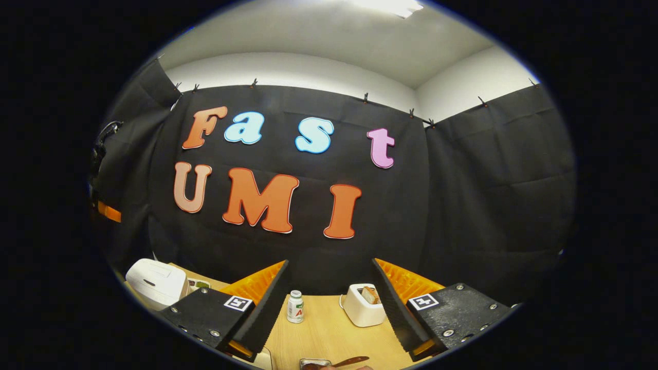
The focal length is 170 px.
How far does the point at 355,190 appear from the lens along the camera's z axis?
2.680 feet

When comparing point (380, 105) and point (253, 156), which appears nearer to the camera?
point (253, 156)

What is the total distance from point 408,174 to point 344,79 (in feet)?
4.58

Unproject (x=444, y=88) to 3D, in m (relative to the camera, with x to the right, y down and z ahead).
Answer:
(1.262, -1.260, 1.158)

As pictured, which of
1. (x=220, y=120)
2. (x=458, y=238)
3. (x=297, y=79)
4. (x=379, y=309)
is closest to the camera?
(x=379, y=309)

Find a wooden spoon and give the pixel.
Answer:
(350, 362)

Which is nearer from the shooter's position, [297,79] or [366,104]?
[366,104]

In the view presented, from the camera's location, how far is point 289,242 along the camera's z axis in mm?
723

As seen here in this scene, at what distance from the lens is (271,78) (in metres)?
1.22

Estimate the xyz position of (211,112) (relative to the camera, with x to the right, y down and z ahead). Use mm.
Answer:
(-720, -521, 689)

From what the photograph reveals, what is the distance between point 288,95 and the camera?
2.670 ft

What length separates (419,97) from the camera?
5.248 feet

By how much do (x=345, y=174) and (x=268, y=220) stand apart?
45.1 centimetres

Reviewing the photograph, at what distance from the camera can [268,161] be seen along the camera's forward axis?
2.469 feet

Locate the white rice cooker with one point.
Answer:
(156, 281)

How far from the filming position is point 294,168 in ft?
2.54

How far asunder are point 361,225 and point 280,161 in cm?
53.6

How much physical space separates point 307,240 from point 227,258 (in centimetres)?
44.4

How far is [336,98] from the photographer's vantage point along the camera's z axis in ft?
2.89
